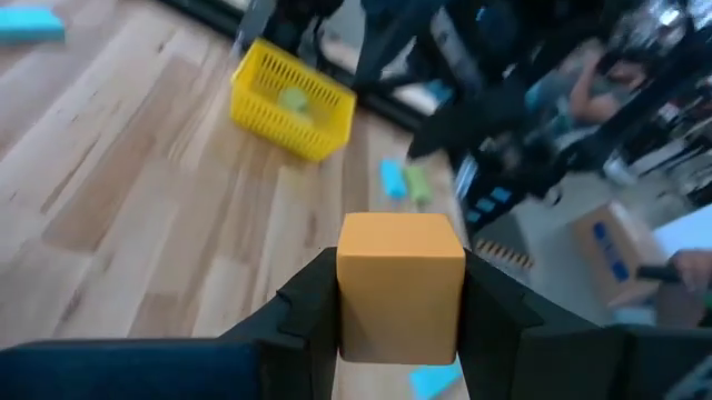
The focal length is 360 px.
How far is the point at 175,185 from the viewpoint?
353 millimetres

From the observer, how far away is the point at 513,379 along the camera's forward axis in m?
0.063

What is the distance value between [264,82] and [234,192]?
197 millimetres

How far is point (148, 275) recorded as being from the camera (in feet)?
0.970

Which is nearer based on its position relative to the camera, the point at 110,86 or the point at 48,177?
the point at 48,177

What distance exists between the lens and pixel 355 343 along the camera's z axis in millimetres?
91

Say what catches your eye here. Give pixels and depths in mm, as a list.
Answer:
- orange cube (401, 285): 86 mm

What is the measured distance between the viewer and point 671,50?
19.4 cm

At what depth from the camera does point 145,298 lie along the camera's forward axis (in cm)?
28.5

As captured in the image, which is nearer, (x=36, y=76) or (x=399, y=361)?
(x=399, y=361)

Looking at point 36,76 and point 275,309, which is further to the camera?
point 36,76

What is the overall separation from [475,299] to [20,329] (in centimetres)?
30.1

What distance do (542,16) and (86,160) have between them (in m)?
0.372

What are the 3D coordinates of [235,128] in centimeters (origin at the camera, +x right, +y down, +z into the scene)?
(-15.0, -9.2, 43.8)

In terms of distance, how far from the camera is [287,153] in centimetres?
46.3

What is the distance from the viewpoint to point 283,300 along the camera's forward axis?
71 millimetres

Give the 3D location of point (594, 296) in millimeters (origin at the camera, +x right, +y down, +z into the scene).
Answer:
(1831, 719, 2771)

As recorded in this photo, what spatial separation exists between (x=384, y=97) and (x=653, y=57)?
0.477 meters
